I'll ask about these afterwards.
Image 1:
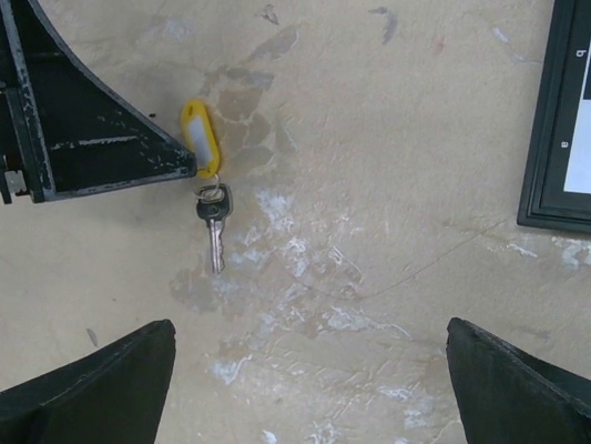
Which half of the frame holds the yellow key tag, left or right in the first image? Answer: left
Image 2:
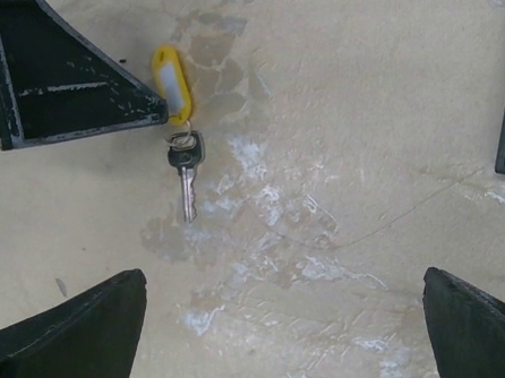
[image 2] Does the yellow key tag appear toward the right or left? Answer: left
